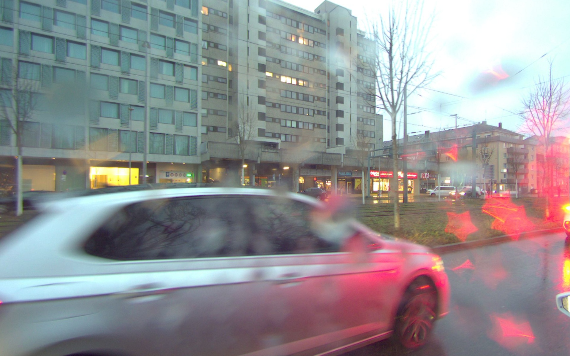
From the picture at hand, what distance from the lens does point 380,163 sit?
2022 inches

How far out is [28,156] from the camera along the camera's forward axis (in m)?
29.9

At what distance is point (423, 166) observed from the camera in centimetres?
5785

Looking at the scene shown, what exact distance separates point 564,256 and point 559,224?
0.86 m

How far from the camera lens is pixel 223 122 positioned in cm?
5043

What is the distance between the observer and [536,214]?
517 inches

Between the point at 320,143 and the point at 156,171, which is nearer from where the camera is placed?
the point at 156,171

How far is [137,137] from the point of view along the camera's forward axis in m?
33.2

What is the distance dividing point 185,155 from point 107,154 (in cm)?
809

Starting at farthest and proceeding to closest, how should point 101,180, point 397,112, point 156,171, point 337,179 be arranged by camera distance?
1. point 337,179
2. point 156,171
3. point 101,180
4. point 397,112

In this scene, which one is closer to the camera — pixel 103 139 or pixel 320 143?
pixel 103 139

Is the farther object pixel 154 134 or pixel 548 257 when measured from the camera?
pixel 154 134

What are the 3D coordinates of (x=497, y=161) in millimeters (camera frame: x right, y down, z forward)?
(57567, -4801, 79965)

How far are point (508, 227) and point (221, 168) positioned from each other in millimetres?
47280

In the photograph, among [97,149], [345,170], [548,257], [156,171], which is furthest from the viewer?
[345,170]

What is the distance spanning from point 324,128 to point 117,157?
4044 cm

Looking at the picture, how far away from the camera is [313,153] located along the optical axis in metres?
44.2

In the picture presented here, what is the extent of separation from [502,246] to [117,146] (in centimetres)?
3526

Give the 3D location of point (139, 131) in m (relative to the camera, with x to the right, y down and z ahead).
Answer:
(-16.93, -5.38, 33.41)

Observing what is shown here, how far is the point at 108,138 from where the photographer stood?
31.9 metres

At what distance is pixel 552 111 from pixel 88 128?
3732cm

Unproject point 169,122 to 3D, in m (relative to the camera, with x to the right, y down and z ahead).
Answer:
(-14.00, -6.58, 34.93)

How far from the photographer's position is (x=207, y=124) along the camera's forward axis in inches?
1939
